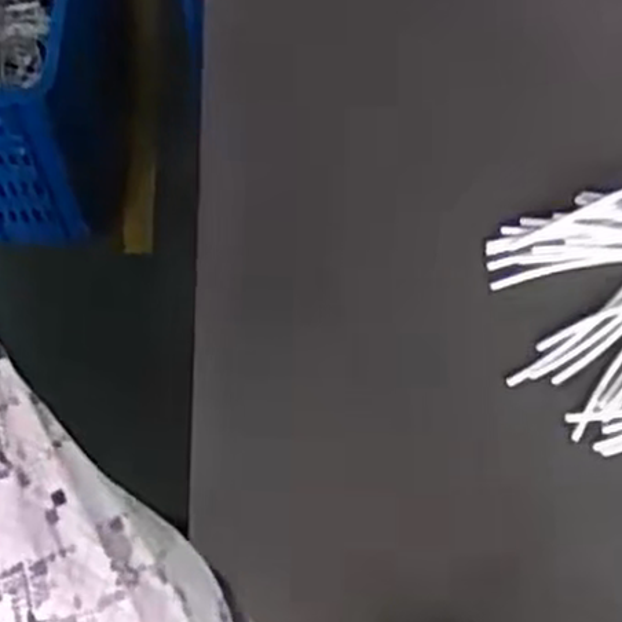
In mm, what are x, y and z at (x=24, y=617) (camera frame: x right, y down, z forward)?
(-73, 78, 252)

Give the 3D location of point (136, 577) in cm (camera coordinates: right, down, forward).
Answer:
(-4.9, 7.5, 28.0)

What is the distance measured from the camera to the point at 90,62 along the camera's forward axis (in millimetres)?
1752

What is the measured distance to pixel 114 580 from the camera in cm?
27.1

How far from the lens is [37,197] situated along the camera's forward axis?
1.52m

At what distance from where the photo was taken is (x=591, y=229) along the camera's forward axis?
68.4 centimetres

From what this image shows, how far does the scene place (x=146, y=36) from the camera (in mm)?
1722

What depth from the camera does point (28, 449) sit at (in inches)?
10.60

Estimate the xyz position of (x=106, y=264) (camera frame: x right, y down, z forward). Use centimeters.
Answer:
(-32.7, -6.9, 165.2)

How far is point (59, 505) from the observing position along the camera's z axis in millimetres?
269

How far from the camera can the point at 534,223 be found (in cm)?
68.5

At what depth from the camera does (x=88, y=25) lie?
5.713 feet
